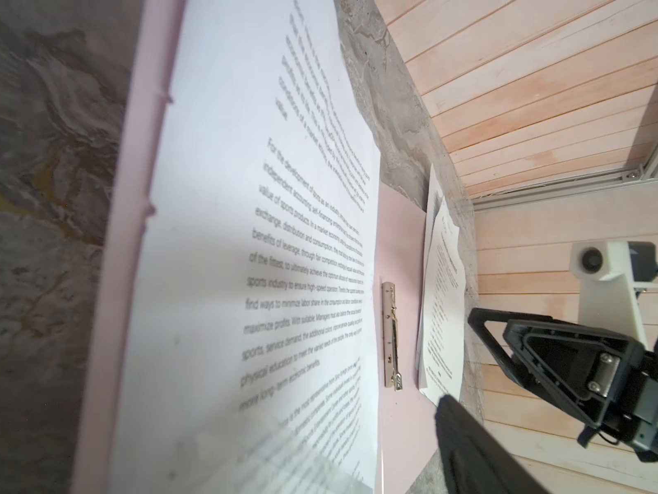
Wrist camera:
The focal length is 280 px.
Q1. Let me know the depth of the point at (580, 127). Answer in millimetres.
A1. 584mm.

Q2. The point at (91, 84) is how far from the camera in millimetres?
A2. 107mm.

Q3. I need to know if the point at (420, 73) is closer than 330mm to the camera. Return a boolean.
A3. False

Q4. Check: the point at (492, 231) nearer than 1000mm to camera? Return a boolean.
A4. True

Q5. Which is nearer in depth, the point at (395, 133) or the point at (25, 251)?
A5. The point at (25, 251).

